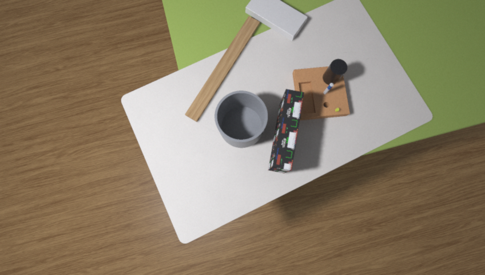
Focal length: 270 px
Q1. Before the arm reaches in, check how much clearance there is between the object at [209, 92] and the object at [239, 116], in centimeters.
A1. 4

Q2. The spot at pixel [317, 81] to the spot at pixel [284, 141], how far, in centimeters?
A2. 19

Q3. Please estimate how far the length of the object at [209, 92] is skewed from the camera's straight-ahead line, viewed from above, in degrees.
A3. 33

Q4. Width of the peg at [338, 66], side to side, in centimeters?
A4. 3

